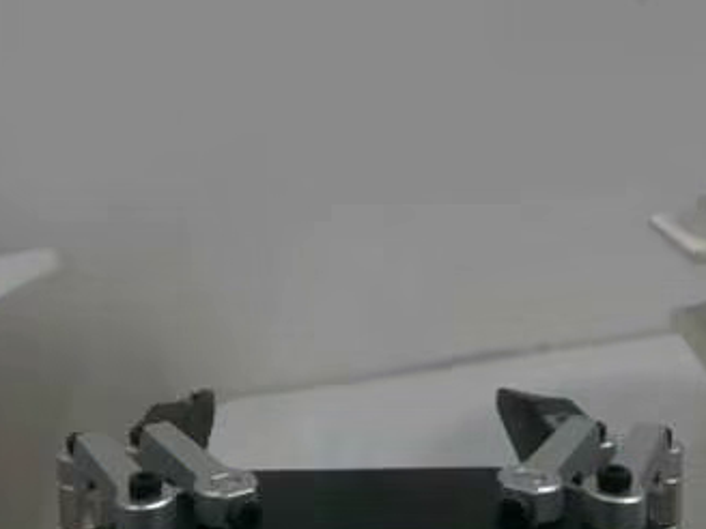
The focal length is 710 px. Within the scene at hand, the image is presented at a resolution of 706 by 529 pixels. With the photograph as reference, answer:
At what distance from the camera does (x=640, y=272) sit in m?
0.70

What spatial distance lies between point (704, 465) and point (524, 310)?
25.7 cm

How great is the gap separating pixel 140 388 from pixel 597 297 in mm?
497

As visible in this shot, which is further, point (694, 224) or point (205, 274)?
point (205, 274)

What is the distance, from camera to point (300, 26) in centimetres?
67.6

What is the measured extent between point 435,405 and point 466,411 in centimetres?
3.1

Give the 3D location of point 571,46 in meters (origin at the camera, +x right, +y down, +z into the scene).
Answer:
(0.202, -0.203, 0.656)

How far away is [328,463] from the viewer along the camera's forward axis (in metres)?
0.59

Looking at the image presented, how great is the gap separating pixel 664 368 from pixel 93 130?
23.52 inches

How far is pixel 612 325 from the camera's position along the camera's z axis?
718mm

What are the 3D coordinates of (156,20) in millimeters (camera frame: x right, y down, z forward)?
(-197, -244, 688)

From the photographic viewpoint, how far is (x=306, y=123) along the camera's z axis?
69.8 centimetres

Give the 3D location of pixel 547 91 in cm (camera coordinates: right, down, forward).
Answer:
(18.3, -16.3, 66.9)

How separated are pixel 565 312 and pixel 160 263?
422 mm

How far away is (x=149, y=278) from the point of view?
0.76m

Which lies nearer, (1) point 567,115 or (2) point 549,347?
(1) point 567,115

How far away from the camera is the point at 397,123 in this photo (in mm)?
689

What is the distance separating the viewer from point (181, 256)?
29.35 inches

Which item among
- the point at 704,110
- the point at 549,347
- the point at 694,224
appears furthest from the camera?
the point at 549,347

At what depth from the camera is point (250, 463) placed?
61.3 centimetres

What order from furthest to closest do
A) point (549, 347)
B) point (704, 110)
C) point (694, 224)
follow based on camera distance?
1. point (549, 347)
2. point (704, 110)
3. point (694, 224)

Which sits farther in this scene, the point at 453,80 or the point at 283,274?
the point at 283,274

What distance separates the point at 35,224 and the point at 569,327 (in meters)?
0.57
